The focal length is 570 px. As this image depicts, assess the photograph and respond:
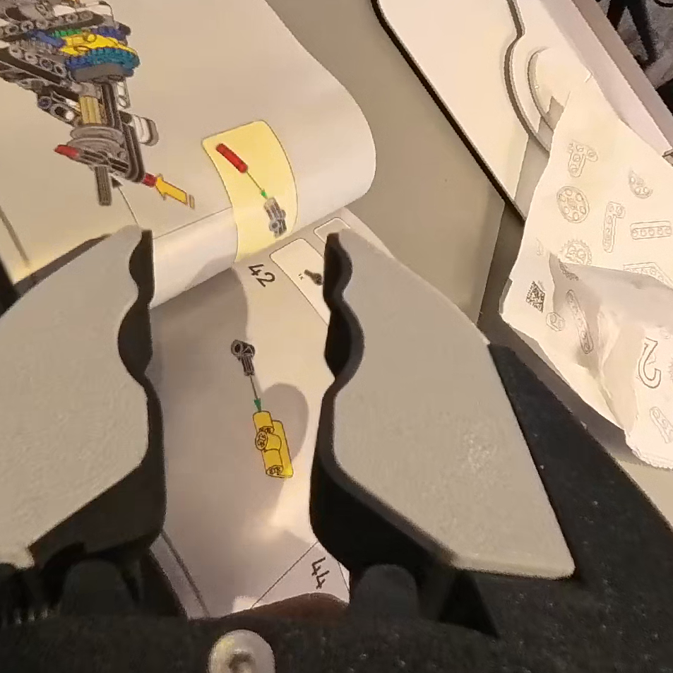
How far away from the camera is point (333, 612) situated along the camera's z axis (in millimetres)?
186

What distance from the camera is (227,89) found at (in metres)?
0.169

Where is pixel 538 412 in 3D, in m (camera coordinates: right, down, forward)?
(0.028, 0.010, 0.089)

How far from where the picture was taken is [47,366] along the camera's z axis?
81mm

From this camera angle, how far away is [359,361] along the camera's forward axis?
9.2 cm

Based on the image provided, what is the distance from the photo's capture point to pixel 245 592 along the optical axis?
0.527 feet

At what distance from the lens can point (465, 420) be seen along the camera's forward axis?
8.6 cm

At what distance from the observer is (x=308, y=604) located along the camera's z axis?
0.179 m

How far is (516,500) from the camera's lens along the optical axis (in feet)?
0.251

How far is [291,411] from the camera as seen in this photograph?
176 millimetres
